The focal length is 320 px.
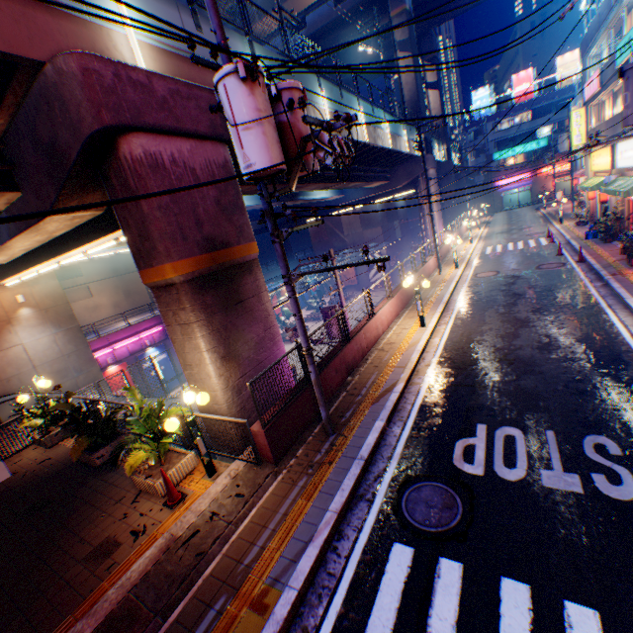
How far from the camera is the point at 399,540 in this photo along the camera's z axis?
5305 millimetres

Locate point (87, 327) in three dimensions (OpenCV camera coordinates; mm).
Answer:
(-30769, 1528, 42531)

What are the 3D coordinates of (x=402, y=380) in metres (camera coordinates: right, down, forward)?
(2.64, 1.97, 9.76)

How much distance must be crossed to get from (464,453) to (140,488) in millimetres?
7568

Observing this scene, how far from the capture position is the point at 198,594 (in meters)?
5.07

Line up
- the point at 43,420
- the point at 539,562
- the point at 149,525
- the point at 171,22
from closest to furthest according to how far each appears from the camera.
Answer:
the point at 539,562
the point at 149,525
the point at 171,22
the point at 43,420

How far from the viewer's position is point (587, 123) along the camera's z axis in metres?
22.9

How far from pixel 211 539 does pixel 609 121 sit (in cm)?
2680

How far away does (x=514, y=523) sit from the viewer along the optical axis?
5.10 meters

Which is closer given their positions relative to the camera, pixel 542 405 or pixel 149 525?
pixel 149 525

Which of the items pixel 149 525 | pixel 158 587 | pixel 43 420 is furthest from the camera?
pixel 43 420

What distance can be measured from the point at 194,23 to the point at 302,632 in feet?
46.7

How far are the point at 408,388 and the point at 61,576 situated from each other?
8793 millimetres

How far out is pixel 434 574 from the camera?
4699 millimetres

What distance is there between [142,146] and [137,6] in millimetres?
4075

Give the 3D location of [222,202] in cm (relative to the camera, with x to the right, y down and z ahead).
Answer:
(-259, -314, 869)

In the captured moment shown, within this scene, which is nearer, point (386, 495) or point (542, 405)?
point (386, 495)

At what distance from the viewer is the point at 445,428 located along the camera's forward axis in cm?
757

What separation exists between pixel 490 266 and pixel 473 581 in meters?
20.5

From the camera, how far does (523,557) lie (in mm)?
4617

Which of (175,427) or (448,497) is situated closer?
(448,497)

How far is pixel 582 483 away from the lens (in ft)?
17.9

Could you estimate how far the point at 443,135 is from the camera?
42.3 metres
